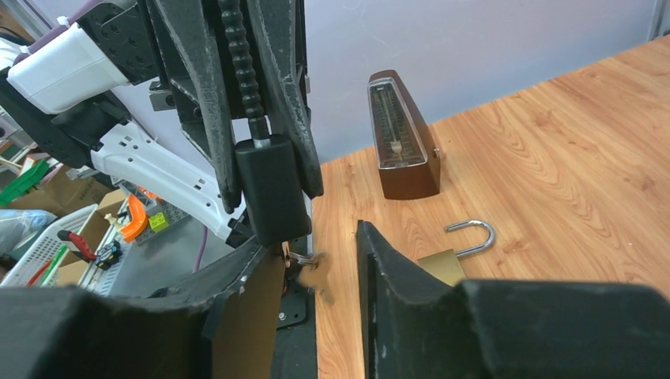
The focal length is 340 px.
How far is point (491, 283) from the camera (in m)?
0.035
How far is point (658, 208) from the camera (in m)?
0.401
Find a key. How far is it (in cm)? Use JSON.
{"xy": [313, 278], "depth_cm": 52.7}
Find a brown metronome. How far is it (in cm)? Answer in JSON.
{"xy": [408, 153], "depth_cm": 51.8}
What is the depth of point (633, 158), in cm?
45.9
